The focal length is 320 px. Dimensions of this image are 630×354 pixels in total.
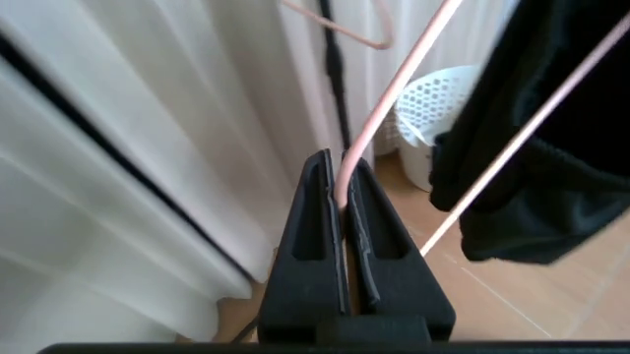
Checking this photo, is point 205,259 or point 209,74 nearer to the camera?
point 209,74

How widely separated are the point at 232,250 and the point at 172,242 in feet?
0.628

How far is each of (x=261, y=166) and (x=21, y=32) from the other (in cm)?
51.0

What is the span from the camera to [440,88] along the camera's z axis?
124.2 cm

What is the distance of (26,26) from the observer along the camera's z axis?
14.74 inches

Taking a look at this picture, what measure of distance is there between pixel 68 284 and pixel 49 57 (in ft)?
1.541

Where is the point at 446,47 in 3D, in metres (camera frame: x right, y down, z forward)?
(0.486, -0.475, 1.160)

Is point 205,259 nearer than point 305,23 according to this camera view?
No

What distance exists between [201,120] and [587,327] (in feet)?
3.785

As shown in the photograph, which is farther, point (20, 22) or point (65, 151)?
point (65, 151)

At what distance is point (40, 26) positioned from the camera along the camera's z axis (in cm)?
38.7

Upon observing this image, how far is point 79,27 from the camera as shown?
42.5 cm

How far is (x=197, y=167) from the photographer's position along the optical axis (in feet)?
2.314

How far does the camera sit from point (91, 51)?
0.445 metres

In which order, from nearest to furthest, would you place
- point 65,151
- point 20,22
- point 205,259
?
point 20,22, point 65,151, point 205,259

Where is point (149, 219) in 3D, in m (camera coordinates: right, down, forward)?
(-0.341, 0.087, 0.669)

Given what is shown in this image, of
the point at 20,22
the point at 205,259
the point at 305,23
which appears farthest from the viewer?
the point at 205,259

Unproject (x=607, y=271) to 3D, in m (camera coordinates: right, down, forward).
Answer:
(0.891, 0.283, 0.964)

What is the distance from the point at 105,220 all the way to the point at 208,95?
0.319 m

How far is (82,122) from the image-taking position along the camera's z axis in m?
0.481

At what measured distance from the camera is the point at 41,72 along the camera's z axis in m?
0.408

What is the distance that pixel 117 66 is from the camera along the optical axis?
0.486 meters

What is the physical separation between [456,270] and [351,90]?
68.2 cm
